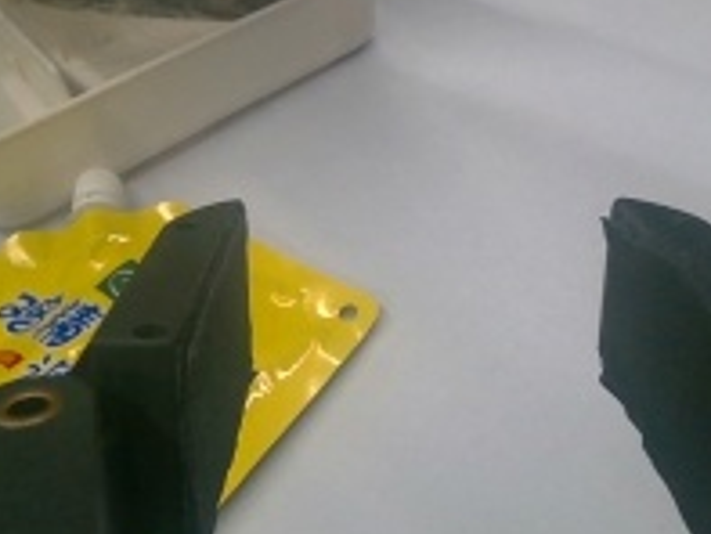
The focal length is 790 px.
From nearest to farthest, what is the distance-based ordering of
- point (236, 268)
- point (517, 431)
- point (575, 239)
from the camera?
point (236, 268) < point (517, 431) < point (575, 239)

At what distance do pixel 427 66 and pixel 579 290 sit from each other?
0.154 metres

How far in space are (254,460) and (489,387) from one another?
7.7 centimetres

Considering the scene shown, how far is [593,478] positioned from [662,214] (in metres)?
0.159

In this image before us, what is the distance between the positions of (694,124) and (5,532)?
32.7 cm

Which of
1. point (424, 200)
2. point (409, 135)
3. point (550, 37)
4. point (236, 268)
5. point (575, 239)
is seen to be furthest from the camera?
point (550, 37)

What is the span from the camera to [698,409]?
0.078 m

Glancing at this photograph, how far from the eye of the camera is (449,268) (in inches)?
11.51

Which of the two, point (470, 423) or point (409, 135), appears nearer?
point (470, 423)

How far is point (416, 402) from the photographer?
257mm

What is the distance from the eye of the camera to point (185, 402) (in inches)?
2.85

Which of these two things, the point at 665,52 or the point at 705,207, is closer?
the point at 705,207

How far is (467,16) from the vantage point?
40.5 centimetres

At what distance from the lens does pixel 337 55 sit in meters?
0.384

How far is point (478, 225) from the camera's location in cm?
30.5

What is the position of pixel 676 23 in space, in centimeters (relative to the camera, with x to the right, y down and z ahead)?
(15.8, -12.0, 37.6)

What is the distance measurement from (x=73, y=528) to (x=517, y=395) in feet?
0.695

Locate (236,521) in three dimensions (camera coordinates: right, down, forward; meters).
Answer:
(-0.035, 0.075, 0.240)

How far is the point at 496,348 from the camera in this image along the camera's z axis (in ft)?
0.874

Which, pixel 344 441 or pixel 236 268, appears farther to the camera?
pixel 344 441

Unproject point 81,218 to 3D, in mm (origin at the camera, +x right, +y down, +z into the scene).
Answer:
(-110, -20, 315)

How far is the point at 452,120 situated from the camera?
1.146ft

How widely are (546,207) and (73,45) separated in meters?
0.272
